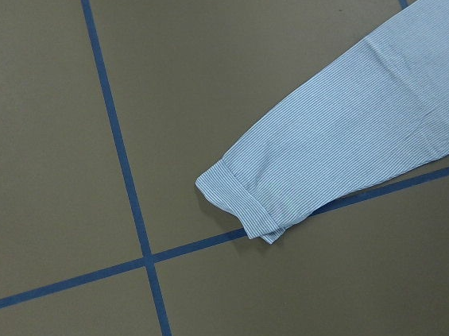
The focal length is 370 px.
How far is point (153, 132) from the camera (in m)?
0.45
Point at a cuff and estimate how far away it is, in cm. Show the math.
Pixel: (218, 184)
Endpoints: (206, 171), (263, 234)
Span in pixels = √((263 − 206)² + (234 − 171)²) = 85 px
Real span ≈ 10.0 cm
Distance = focal length × real span ÷ span in pixels = 370 × 10.0 ÷ 85 = 43.5 cm
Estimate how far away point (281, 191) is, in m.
0.44
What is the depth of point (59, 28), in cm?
46.3
